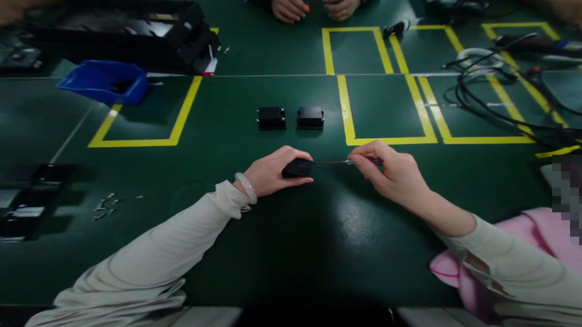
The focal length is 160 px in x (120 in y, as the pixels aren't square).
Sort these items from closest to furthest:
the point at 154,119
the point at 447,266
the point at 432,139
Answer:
the point at 447,266 → the point at 432,139 → the point at 154,119

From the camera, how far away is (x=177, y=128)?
38.3cm

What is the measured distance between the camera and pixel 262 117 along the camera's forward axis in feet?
1.064

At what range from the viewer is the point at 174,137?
0.372 m

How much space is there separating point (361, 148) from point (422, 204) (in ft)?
0.376

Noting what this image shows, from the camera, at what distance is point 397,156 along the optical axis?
0.523 ft

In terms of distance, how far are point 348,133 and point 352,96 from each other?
34.43 inches

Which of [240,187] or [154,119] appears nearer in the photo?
[240,187]

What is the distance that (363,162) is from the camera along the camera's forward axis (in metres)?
0.177

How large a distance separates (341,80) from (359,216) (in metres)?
0.429

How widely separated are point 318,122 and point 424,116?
24.6 cm

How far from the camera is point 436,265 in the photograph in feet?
0.669

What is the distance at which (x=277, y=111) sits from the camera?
1.070ft

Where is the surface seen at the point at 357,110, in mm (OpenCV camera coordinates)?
(447, -469, 1013)

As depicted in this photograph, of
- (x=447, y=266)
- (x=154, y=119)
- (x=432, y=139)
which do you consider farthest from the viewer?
(x=154, y=119)

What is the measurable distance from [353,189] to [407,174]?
0.126 m

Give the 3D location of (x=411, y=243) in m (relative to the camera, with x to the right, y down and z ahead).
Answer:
(0.201, 0.177, 0.238)

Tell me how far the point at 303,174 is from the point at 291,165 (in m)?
0.030

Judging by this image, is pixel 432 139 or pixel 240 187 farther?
pixel 432 139

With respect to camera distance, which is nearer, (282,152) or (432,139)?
(282,152)

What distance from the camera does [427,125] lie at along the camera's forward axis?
0.316 metres

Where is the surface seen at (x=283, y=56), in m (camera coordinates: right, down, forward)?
(-0.019, -0.414, 0.468)

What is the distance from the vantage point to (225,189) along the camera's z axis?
0.239 meters
